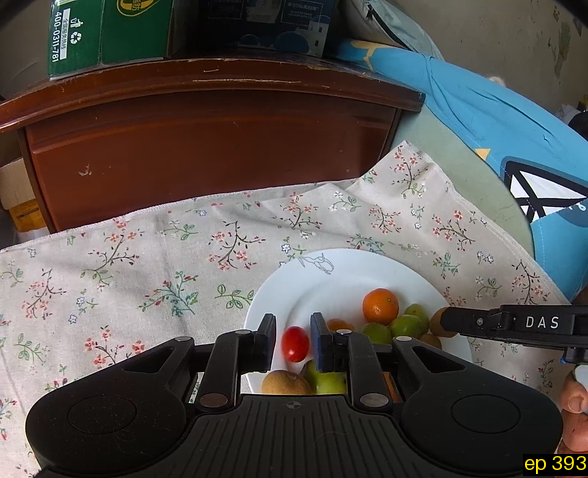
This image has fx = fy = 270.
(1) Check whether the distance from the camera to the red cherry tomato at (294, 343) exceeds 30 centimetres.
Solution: no
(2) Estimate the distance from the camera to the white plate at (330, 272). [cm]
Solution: around 25.2 centimetres
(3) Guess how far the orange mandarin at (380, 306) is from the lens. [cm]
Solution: around 21.3 centimetres
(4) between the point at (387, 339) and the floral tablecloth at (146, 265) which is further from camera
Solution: the floral tablecloth at (146, 265)
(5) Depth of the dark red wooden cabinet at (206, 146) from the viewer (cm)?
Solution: around 25.1 centimetres
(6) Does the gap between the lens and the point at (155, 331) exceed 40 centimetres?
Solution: no
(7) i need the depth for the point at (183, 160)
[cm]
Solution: around 25.0 centimetres
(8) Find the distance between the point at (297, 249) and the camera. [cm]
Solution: around 26.9 centimetres
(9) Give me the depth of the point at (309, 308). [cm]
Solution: around 22.5 centimetres
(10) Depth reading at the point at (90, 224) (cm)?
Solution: around 23.9 centimetres
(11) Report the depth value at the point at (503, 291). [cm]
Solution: around 24.2 centimetres
